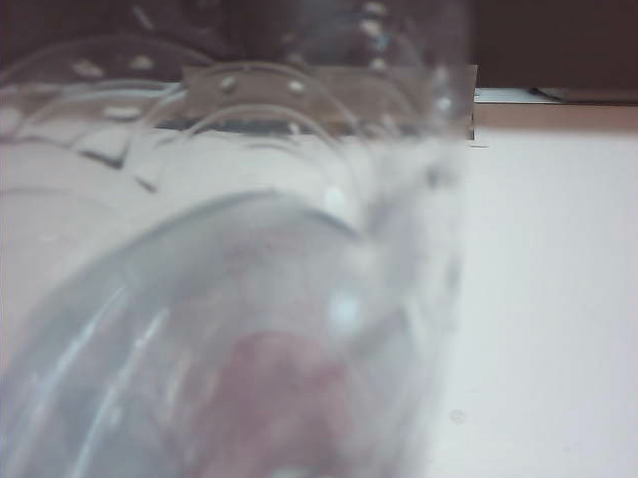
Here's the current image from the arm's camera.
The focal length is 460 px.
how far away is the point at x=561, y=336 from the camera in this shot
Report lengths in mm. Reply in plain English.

Estimated at 225 mm.

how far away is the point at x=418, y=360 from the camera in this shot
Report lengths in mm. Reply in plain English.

Estimated at 219 mm.

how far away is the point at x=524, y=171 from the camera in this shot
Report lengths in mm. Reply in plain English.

Estimated at 396 mm.

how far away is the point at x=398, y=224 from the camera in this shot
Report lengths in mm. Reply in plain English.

Estimated at 336 mm.

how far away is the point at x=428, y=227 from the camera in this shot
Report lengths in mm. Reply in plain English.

Estimated at 328 mm.

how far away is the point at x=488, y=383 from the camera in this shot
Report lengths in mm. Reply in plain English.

Estimated at 202 mm.

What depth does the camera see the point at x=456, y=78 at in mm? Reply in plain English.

About 530 mm.

